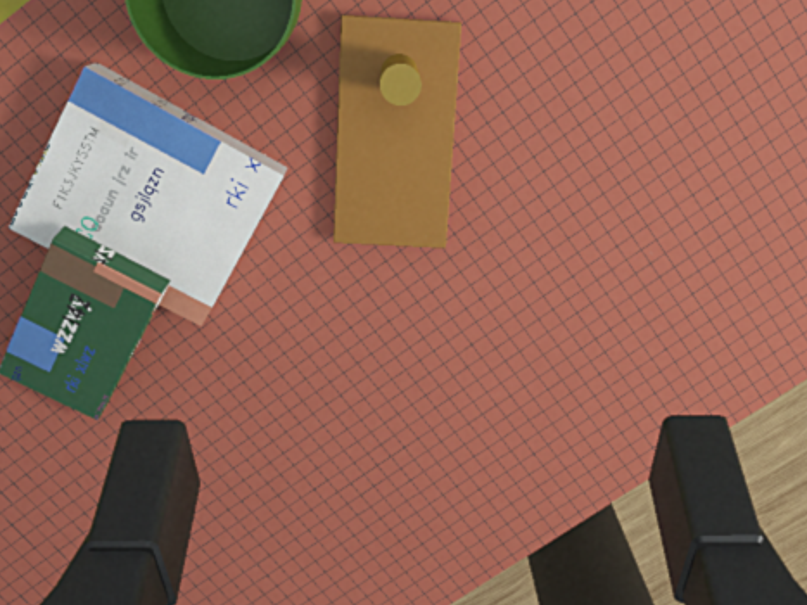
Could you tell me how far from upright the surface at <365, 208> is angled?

90°

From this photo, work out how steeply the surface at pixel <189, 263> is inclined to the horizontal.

0°

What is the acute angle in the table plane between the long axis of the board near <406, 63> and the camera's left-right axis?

87°

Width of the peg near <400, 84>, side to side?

16 mm

